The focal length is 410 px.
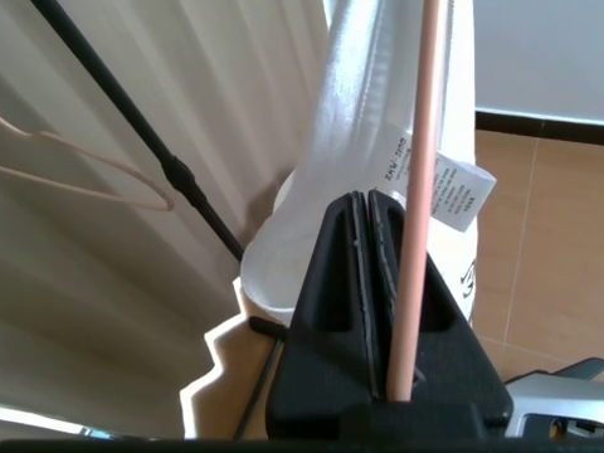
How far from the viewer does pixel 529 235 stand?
1.299 m

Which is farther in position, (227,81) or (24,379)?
(227,81)

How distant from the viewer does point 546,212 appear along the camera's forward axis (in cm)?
133.0

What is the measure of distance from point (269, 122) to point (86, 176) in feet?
2.203

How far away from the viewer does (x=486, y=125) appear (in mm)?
1614

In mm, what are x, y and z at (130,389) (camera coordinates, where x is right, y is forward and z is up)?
(-438, 1078, -419)

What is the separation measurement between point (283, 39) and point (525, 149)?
3.223ft

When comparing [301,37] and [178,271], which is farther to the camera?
[301,37]

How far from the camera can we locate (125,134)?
2.919ft

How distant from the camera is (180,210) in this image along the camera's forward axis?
108.2 centimetres

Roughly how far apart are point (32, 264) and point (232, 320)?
0.730 meters

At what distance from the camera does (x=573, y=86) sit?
1351mm

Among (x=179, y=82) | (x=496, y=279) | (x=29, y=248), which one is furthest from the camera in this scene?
(x=496, y=279)

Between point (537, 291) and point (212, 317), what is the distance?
1.015 meters

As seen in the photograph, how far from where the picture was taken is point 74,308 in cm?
88.9

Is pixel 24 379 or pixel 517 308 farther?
pixel 517 308

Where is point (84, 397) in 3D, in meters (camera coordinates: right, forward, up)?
(-0.490, 0.961, -0.388)

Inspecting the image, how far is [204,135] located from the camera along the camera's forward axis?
43.54 inches

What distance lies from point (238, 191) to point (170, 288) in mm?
364

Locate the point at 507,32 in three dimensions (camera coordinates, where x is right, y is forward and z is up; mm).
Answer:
(691, 1316, 653)

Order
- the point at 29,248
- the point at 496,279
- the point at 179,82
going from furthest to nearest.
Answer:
the point at 496,279 → the point at 179,82 → the point at 29,248

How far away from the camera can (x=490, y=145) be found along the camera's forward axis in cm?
156.6

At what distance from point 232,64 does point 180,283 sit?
0.619 m
